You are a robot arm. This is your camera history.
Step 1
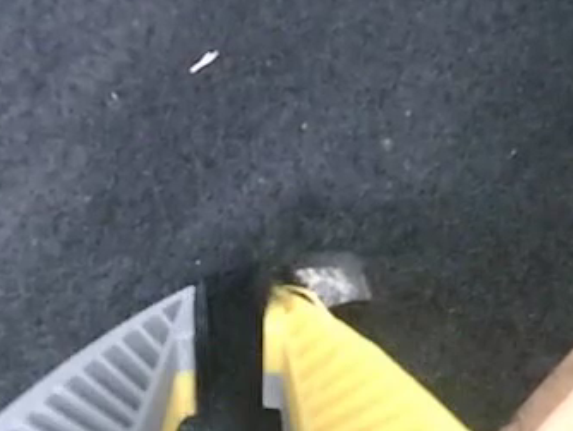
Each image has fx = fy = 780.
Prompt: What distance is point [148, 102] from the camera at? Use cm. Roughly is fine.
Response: The distance between the lens and point [148, 102] is 11 centimeters.

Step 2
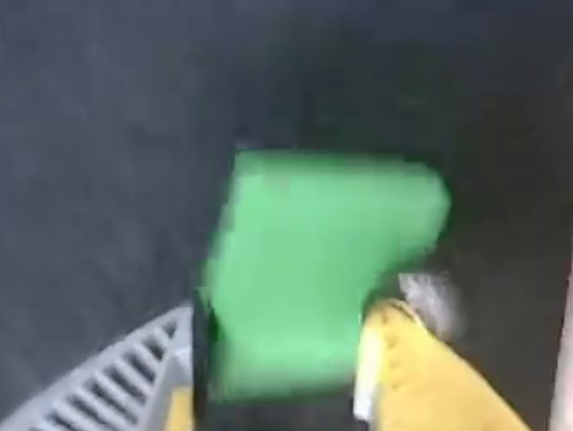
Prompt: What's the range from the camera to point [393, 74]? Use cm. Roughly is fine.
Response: As far as I can tell, point [393, 74] is 12 centimeters from the camera.

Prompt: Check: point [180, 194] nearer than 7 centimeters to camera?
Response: no

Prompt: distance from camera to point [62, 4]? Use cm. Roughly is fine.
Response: From the lens, point [62, 4] is about 11 centimeters away.

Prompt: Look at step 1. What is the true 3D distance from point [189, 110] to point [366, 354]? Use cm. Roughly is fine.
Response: The real-world distance between point [189, 110] and point [366, 354] is approximately 4 centimeters.

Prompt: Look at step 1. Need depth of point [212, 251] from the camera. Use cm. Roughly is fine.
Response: The z-distance from the camera to point [212, 251] is 12 centimeters.

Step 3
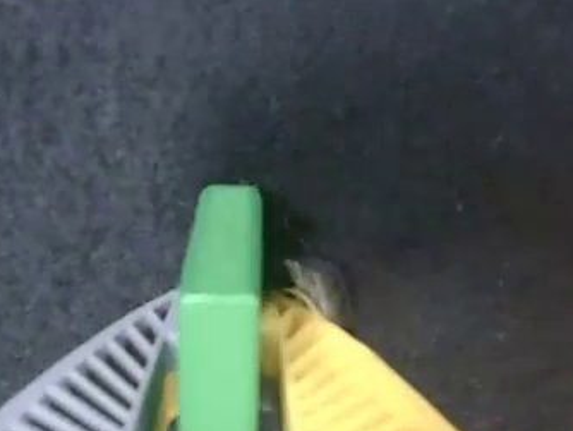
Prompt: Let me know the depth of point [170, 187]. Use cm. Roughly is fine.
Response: The depth of point [170, 187] is 12 centimeters.

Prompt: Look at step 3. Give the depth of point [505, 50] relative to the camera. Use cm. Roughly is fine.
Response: The camera's distance to point [505, 50] comes out to 12 centimeters.

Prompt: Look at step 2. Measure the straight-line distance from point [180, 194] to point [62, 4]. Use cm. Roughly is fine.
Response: Point [180, 194] and point [62, 4] are 3 centimeters apart.

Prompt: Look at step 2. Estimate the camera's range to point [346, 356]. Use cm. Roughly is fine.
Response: The camera depth at point [346, 356] is 13 centimeters.

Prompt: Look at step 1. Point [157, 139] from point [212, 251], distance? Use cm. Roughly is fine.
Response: The distance of point [157, 139] from point [212, 251] is about 2 centimeters.

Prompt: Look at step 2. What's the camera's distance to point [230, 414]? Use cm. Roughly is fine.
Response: The camera sees point [230, 414] at a depth of 15 centimeters.

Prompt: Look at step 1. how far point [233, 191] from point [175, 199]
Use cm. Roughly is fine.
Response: Between point [233, 191] and point [175, 199], the distance is 1 centimeter.

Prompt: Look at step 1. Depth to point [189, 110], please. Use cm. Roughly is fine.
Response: Point [189, 110] appears at a camera distance of 12 centimeters.

